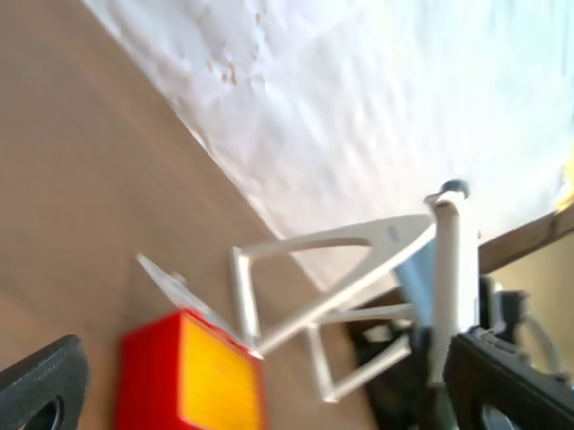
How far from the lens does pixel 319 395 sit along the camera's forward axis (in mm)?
684

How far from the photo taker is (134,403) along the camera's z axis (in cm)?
25.7

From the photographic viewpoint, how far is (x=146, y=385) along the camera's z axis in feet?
0.857

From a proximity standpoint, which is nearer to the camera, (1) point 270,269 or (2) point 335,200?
(1) point 270,269

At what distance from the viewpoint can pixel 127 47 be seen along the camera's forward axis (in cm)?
52.7

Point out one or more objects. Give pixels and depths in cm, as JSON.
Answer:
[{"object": "stand", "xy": [337, 287], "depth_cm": 48.2}, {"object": "tip box", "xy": [187, 376], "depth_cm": 25.9}, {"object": "held pipette", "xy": [455, 275], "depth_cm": 24.7}]

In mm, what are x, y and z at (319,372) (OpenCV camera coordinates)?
(59, 289, 717)

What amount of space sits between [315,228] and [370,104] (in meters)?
0.314

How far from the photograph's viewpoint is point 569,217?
114.4 centimetres

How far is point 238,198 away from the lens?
72.6 centimetres

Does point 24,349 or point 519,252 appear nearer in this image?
point 24,349

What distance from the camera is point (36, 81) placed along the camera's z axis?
326 millimetres

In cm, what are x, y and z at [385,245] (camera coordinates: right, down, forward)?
(11.9, 3.7, 48.3)

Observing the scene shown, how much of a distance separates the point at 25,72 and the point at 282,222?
1.967 feet

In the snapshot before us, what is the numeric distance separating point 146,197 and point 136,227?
0.052m

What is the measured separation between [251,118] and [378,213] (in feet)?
1.333

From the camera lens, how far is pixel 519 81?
29.70 inches

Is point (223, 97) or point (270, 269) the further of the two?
point (270, 269)
